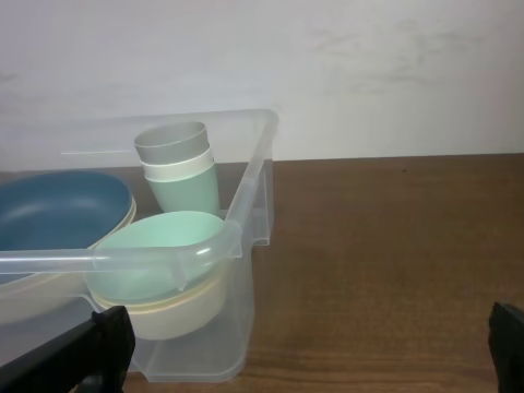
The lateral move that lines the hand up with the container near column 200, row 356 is 7.6 cm left.
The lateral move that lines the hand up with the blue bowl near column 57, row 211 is 30.0 cm left.
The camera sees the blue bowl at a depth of 42.6 cm.
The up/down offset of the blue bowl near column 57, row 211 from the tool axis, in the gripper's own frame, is 12.3 cm down.
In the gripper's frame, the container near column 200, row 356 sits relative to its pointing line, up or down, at 14.5 cm down.
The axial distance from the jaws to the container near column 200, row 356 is 11.4 cm.
